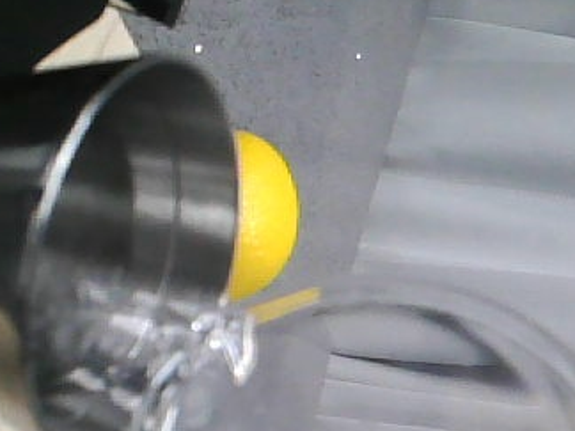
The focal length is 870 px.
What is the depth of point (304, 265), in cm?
62.8
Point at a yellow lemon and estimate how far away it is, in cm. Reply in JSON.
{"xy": [265, 236], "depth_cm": 33.9}
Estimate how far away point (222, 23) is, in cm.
45.7
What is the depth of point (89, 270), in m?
0.107
